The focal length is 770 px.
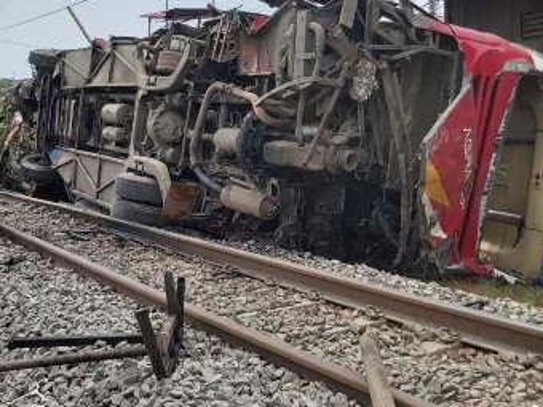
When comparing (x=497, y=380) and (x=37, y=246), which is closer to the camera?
(x=497, y=380)

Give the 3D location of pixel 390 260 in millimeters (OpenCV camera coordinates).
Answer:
(1299, 627, 8486)

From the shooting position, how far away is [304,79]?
720 cm

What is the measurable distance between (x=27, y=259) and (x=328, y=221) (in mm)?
3121

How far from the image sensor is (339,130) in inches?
297

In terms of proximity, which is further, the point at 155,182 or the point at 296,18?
the point at 155,182

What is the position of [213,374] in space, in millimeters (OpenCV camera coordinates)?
(-301, 880, 3995)

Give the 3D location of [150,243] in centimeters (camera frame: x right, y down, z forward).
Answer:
(-133, 44, 849)

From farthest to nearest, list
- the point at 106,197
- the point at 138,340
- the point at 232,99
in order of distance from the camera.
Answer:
1. the point at 106,197
2. the point at 232,99
3. the point at 138,340

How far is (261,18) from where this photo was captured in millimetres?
8333

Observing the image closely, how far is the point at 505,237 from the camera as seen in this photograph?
27.6 feet

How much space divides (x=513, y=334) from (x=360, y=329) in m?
0.92

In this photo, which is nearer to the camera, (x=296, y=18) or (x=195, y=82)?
(x=296, y=18)

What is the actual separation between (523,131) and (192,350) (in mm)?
5133

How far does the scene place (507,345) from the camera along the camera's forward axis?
444 centimetres

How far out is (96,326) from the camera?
16.8 ft

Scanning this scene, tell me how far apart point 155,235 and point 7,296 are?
248 cm

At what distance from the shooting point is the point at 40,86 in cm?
1403

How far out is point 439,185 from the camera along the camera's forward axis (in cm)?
697

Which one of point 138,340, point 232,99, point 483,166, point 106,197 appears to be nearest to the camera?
point 138,340

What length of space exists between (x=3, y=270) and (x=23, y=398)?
3.40 metres

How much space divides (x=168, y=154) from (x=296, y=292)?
380 centimetres

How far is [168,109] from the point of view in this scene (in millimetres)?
9425
